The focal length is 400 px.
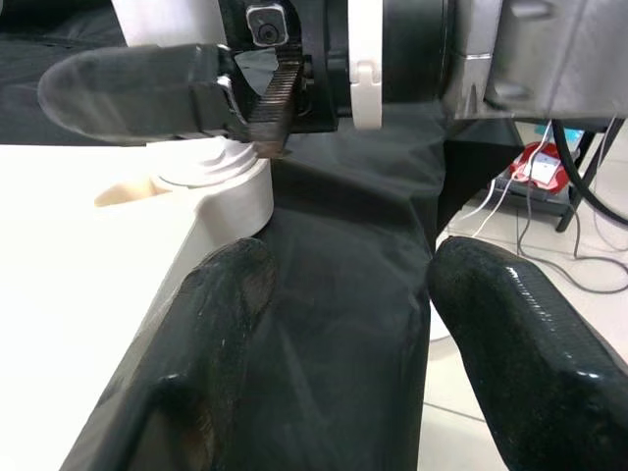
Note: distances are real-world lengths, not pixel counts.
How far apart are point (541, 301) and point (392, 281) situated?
0.101 metres

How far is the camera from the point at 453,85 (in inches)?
4.54

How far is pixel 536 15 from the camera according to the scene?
9.2cm

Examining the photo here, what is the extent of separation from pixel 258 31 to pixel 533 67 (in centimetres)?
7.6

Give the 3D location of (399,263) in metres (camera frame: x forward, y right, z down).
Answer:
(0.173, 0.035, 0.011)

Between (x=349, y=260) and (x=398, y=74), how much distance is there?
8.5 cm

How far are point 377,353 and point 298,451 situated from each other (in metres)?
0.041

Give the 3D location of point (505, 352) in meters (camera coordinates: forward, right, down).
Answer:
(0.067, 0.032, 0.019)

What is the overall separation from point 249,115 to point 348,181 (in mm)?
100

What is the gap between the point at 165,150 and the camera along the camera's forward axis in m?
0.155

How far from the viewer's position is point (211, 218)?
0.524ft

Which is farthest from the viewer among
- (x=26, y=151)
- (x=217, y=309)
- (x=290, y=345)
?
(x=26, y=151)

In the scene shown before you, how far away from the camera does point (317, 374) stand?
0.437ft

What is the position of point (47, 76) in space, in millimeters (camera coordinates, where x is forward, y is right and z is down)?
(123, -85, -51)

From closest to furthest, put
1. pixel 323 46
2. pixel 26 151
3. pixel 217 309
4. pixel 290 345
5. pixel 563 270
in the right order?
pixel 217 309, pixel 323 46, pixel 290 345, pixel 26 151, pixel 563 270

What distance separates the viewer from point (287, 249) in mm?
180

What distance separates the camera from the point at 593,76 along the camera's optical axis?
0.097 m

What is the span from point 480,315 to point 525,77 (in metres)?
0.068

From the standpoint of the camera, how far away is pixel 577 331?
0.059 m

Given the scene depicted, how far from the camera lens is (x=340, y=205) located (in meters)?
0.202

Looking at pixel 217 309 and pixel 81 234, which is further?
pixel 81 234

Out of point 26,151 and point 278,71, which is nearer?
point 278,71
